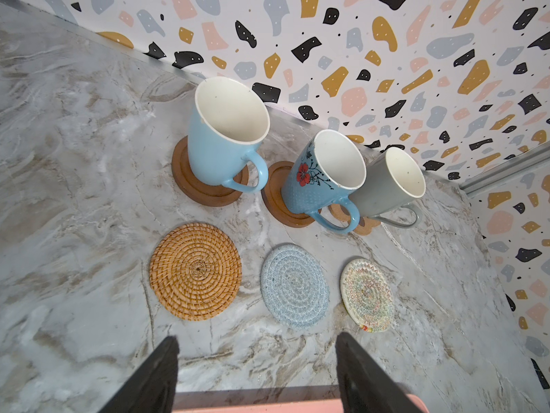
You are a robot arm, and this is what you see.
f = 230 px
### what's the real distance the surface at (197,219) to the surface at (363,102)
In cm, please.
About 40.3 cm, straight-line.

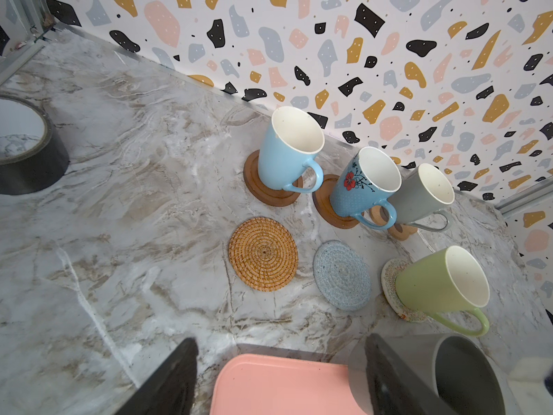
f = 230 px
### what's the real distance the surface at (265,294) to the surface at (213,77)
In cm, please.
About 41.8 cm, straight-line.

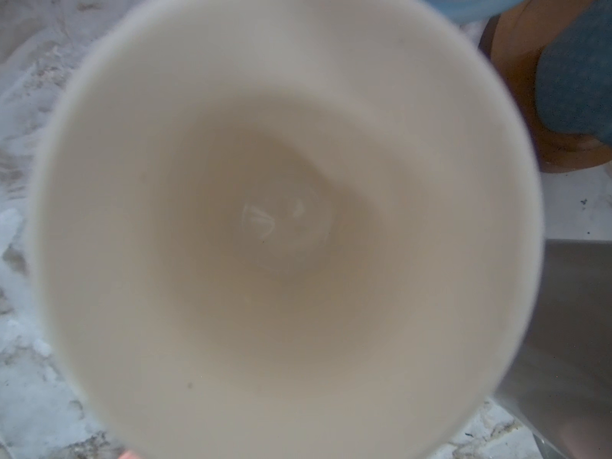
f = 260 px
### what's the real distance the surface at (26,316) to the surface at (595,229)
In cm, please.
About 34.8 cm, straight-line.

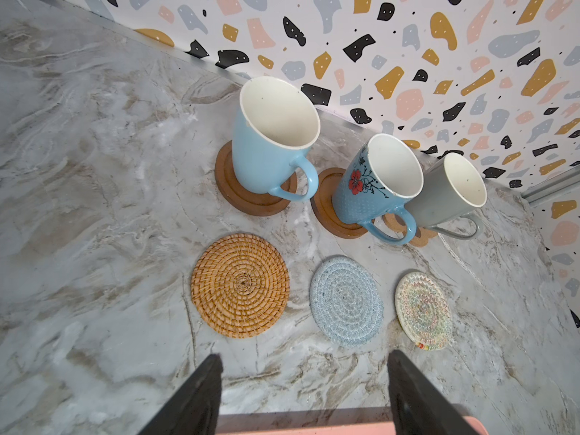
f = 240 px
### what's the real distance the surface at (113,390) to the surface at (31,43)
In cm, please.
About 36.1 cm, straight-line.

